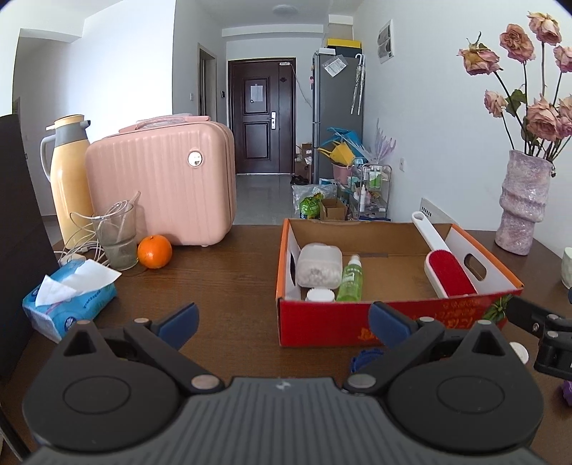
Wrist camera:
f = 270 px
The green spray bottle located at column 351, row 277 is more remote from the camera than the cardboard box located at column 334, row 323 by 94 mm.
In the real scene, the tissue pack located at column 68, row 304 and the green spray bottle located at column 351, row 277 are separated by 395 mm, point to point.
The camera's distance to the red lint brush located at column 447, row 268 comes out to 340 mm.
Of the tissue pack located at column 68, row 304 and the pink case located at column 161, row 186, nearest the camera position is the tissue pack.
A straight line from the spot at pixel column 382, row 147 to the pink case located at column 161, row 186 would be 2146 mm long.
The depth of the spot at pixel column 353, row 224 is 461 mm.
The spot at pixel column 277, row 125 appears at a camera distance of 4415 mm.
